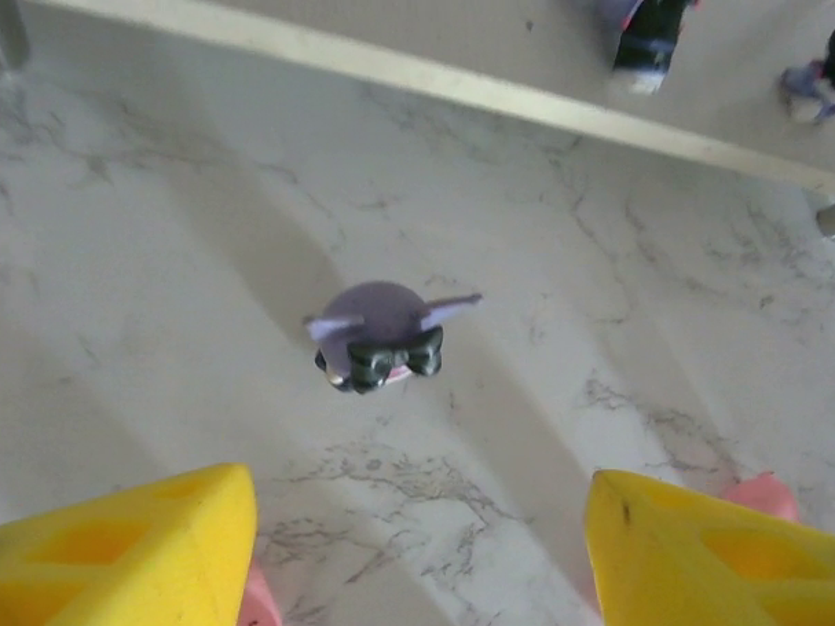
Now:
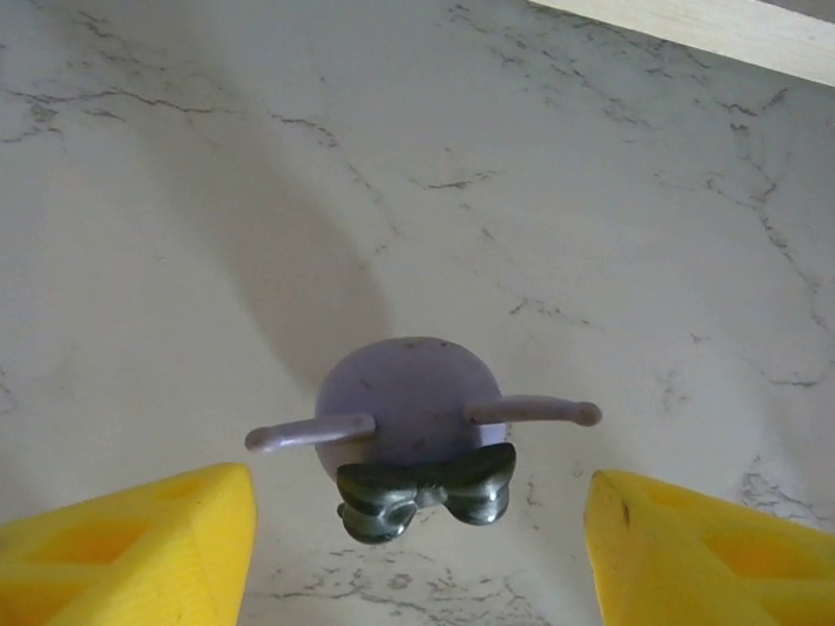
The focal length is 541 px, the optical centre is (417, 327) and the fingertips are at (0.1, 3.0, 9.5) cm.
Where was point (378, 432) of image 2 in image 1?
[366, 323]
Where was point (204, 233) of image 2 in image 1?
[215, 241]
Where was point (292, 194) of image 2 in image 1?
[271, 214]
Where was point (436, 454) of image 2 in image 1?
[399, 335]
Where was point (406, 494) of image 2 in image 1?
[385, 354]
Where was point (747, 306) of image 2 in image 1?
[574, 273]
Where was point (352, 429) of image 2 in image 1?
[352, 319]
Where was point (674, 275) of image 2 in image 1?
[525, 256]
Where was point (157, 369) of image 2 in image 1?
[192, 332]
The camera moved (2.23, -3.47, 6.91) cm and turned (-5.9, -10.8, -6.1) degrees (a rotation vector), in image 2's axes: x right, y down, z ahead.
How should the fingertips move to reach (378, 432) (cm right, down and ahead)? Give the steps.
Same point in image 1: (366, 323)
Lens distortion: small
With the camera's turn undone = (366, 323) rotated by (5.9, 10.8, 6.1) degrees = (472, 267)
Disparity in y = 267 - 432 = -165 px
Pixels from centre = 267 - 327 = -60 px
Depth = (focal length · move down - pixels from centre · move ahead) / disparity = (541 · (-3.47) - (-60) · 6.91) / (-165) = (-1877.27 - (-414.6)) / (-165) = -1462.67 / (-165) = 8.9 cm
Right of the camera = (x - centre x) · depth / focal length = (378 - 417) · 8.9 / 541 = -0.6 cm
Down from the camera = (y - centre y) · depth / focal length = (432 - 327) · 8.9 / 541 = 1.7 cm
Offset = (right, down, depth) - fingertips = (-0.6, 1.7, 8.9) - (0.1, 3.0, 9.5) = (-0.7, -1.3, -0.6) cm
Would the fingertips close on that exact spot? maybe
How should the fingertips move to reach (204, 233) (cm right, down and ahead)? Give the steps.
Same point in image 1: (215, 241)
Lens distortion: small
With the camera's turn undone = (215, 241) rotated by (5.9, 10.8, 6.1) degrees = (334, 173)
Disparity in x = 334 - 204 = 130 px
Pixels from centre = 334 - 417 = -83 px
Depth = (focal length · move right - pixels from centre · move ahead) / disparity = (541 · 2.23 - (-83) · 6.91) / 130 = (1206.43 - (-573.53)) / 130 = 1779.96 / 130 = 13.7 cm
Right of the camera = (x - centre x) · depth / focal length = (204 - 417) · 13.7 / 541 = -5.4 cm
Down from the camera = (y - centre y) · depth / focal length = (233 - 327) · 13.7 / 541 = -2.4 cm
Offset = (right, down, depth) - fingertips = (-5.4, -2.4, 13.7) - (0.1, 3.0, 9.5) = (-5.5, -5.4, 4.2) cm
Would the fingertips close on that exact spot? no
